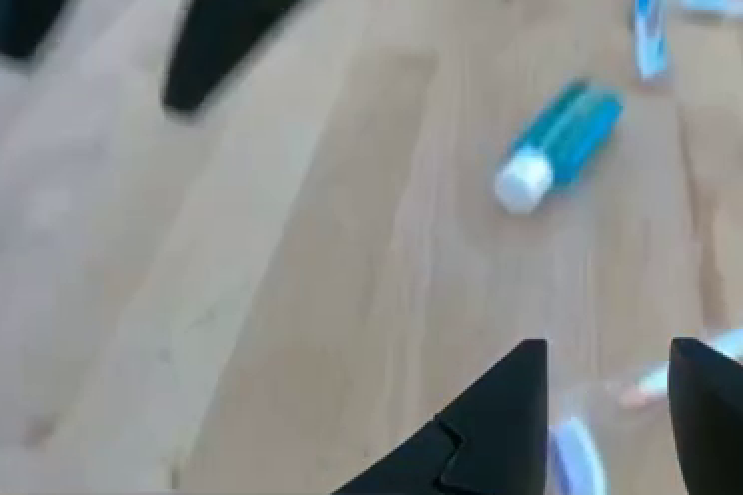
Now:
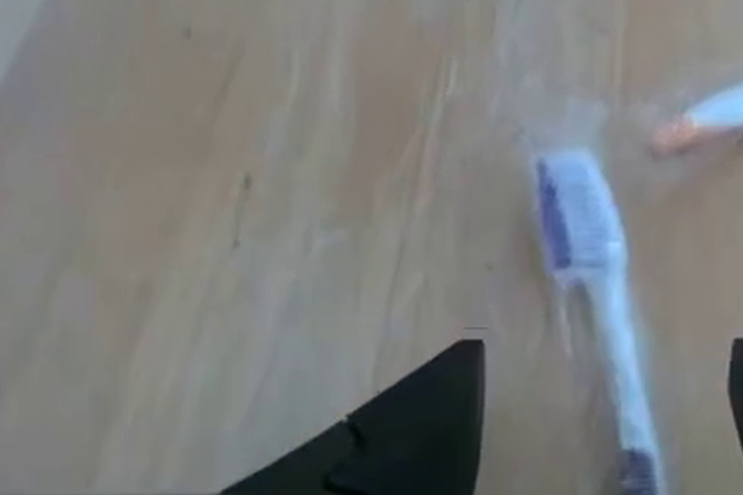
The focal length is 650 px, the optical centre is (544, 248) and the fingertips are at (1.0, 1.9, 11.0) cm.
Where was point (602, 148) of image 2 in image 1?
[587, 413]
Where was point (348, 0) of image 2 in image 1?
[419, 325]
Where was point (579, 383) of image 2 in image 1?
out of view
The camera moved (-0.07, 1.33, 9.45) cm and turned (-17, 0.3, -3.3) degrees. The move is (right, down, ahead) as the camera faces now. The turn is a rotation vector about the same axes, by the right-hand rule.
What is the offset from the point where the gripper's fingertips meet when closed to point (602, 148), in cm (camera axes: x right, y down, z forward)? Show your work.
Match in image 1: (587, 413)
Lens distortion: small
Without the rotation = (587, 413) rotated by (17, -0.3, 3.3) degrees = (579, 219)
Disparity in y = 219 - 148 = 71 px
Pixels from centre = 219 - 248 = -29 px
Depth = (focal length × move down - pixels from centre × move ahead) / disparity = (650 × 1.33 - (-29) × 9.45) / 71 = (864.5 - (-274.05)) / 71 = 1138.55 / 71 = 16.0 cm
Right of the camera = (x - centre x) × depth / focal length = (602 - 544) × 16.0 / 650 = 1.4 cm
Down from the camera = (y - centre y) × depth / focal length = (148 - 248) × 16.0 / 650 = -2.5 cm
From the fingertips = (right, down, depth) - fingertips = (1.4, -2.5, 16.0) - (1.0, 1.9, 11.0) = (0.4, -4.4, 5.0) cm
Would closing now pinch that exact spot? no
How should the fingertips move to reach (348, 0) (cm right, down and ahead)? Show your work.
Match in image 1: (419, 325)
Lens distortion: small
Without the rotation = (419, 325) rotated by (17, -0.3, 3.3) degrees = (415, 123)
Disparity in y = 123 - 0 = 123 px
Pixels from centre = 123 - 248 = -125 px
Depth = (focal length × move down - pixels from centre × move ahead) / disparity = (650 × 1.33 - (-125) × 9.45) / 123 = (864.5 - (-1181.25)) / 123 = 2045.75 / 123 = 16.6 cm
Right of the camera = (x - centre x) × depth / focal length = (348 - 544) × 16.6 / 650 = -5.0 cm
Down from the camera = (y - centre y) × depth / focal length = (0 - 248) × 16.6 / 650 = -6.3 cm
From the fingertips = (right, down, depth) - fingertips = (-5.0, -6.3, 16.6) - (1.0, 1.9, 11.0) = (-6.0, -8.2, 5.6) cm
Would closing now pinch that exact spot? no
